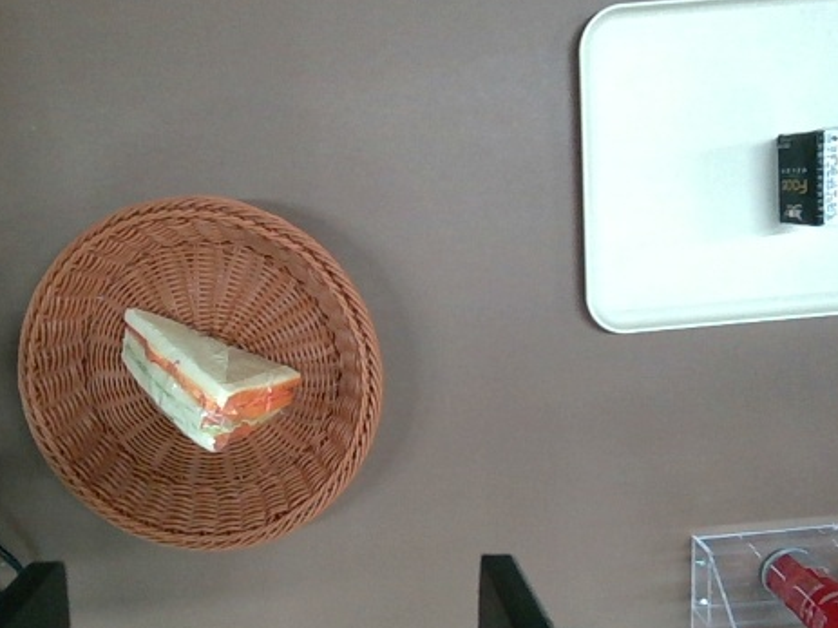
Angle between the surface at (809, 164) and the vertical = 5 degrees
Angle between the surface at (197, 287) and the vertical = 88 degrees
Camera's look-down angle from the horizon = 79 degrees
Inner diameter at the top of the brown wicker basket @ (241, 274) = 27.5cm
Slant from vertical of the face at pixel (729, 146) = 90 degrees
